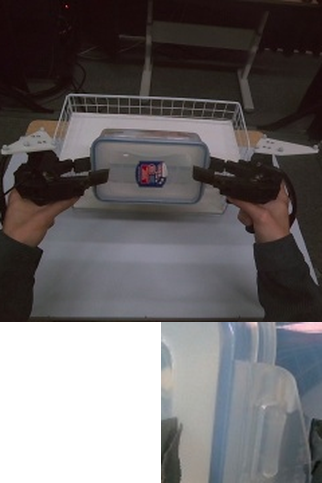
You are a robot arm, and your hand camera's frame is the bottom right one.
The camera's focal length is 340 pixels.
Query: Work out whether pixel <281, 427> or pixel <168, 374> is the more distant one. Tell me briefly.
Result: Pixel <168, 374> lies farther out.
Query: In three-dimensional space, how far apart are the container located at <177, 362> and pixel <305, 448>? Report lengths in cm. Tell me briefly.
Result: They're about 4.7 cm apart.
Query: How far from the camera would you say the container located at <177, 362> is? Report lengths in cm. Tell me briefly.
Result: 10.6 cm from the camera.
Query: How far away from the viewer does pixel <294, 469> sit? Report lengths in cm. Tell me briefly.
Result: It's 10.4 cm away.
